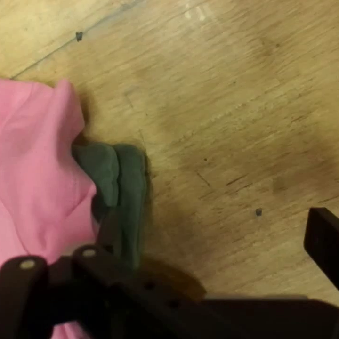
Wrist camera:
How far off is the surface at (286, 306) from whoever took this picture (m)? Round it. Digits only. 0.09
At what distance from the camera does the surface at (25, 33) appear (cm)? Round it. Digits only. 20
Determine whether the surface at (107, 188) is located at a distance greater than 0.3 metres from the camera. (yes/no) no
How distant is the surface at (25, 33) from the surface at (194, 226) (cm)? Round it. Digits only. 15
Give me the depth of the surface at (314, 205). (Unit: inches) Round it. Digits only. 8
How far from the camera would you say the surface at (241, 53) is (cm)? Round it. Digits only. 19
